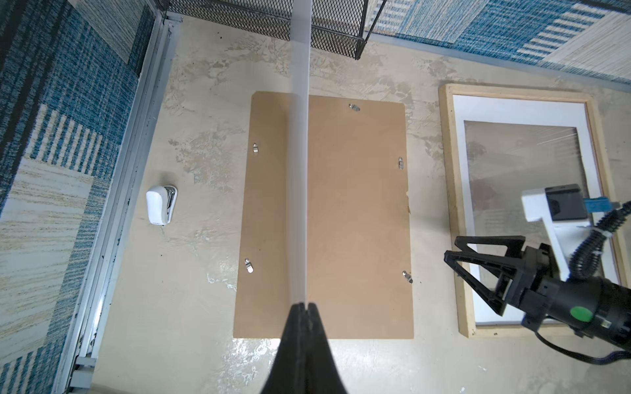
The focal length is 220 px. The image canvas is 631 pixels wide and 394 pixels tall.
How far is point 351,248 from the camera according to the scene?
39.1 cm

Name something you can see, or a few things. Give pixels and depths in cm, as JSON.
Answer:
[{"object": "brown backing board", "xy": [355, 205], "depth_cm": 40.4}]

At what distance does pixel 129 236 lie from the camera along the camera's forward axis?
0.368 m

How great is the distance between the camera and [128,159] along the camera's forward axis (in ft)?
1.340

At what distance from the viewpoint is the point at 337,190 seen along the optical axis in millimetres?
405

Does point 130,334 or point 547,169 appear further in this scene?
point 547,169

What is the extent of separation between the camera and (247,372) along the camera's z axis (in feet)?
1.147

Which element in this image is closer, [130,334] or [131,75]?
[130,334]

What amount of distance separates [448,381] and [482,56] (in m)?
0.616

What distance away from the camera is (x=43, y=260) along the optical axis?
32.2 cm

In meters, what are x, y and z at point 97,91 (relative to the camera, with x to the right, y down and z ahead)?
(-0.346, -0.157, 0.372)

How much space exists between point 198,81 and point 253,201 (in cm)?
24.0

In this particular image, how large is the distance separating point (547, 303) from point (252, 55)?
544mm

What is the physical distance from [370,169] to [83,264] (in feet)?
1.744

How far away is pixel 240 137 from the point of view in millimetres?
408

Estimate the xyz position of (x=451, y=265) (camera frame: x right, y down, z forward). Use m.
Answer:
(0.204, 0.096, 0.302)

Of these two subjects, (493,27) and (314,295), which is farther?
(493,27)

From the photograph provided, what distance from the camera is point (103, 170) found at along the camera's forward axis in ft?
1.326
